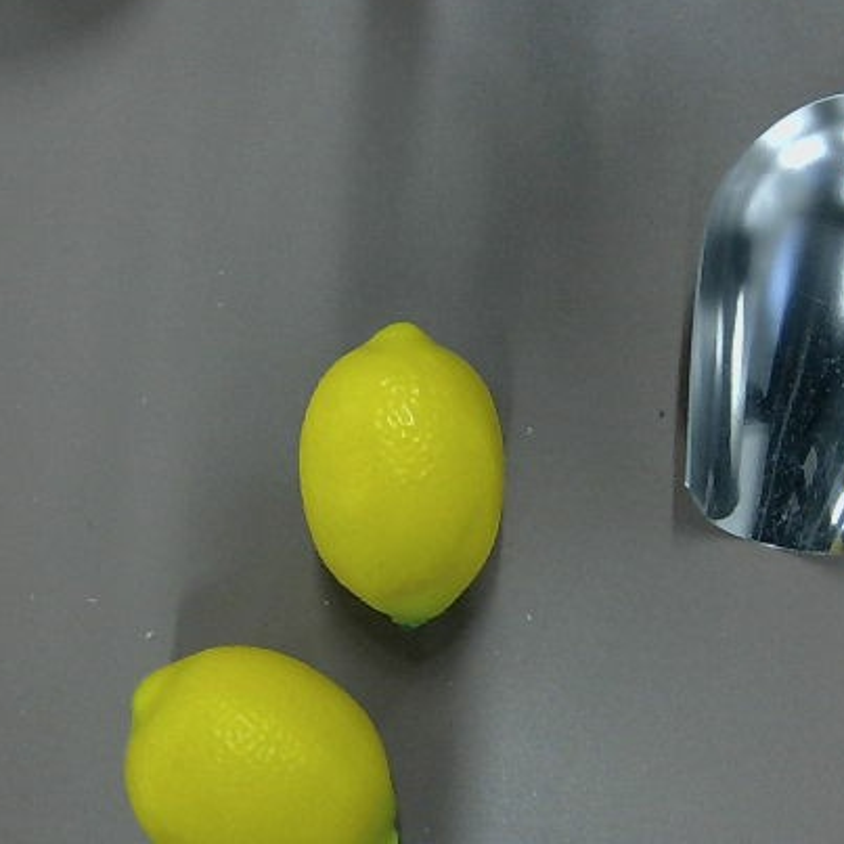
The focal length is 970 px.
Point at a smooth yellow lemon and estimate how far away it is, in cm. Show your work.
Location: (401, 434)
Opposite edges: (316, 385), (486, 556)
Size in pixels = √((486 - 316)² + (556 - 385)²) = 241 px
Actual size ≈ 7.4 cm
Depth = focal length · actual size / size in pixels = 970 · 7.4 / 241 = 29.8 cm
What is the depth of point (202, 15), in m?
0.367
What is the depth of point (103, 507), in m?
0.352
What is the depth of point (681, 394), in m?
0.336
